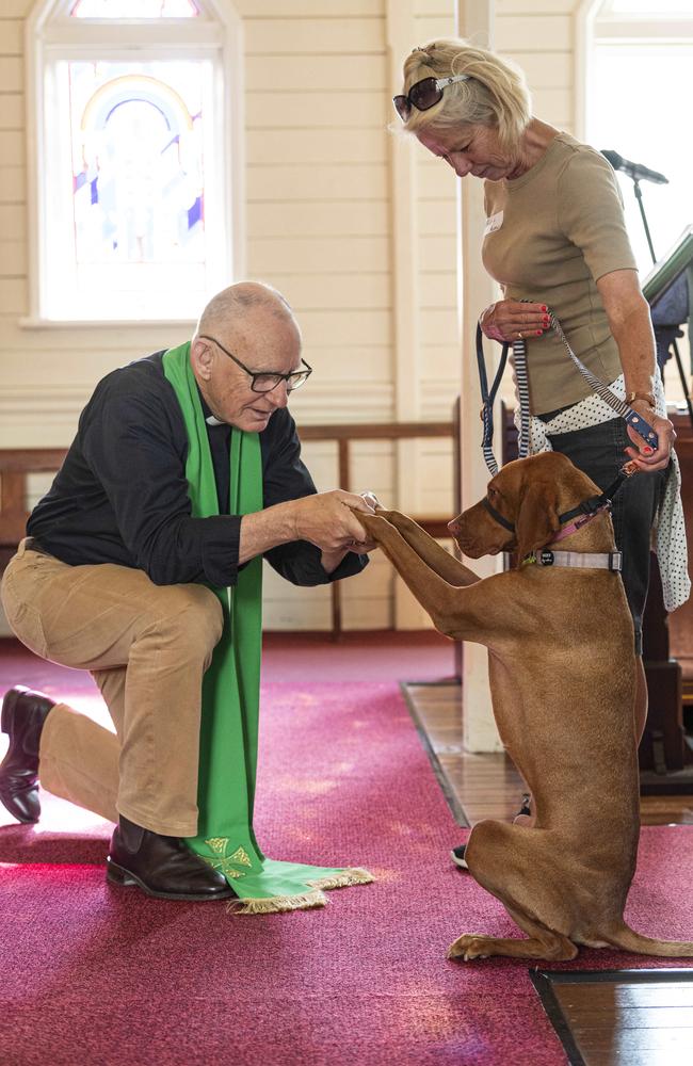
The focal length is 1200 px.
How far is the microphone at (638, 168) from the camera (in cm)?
343.6
